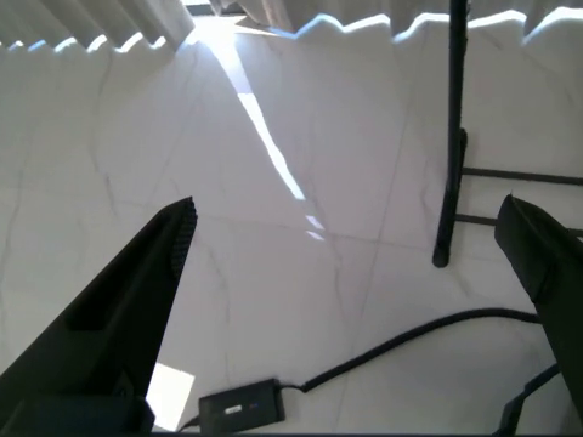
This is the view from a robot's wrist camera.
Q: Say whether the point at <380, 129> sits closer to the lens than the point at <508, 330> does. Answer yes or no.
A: No.
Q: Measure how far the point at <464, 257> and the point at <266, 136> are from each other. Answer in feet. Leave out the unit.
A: 2.4
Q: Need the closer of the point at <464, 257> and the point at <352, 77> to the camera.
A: point at <464, 257>
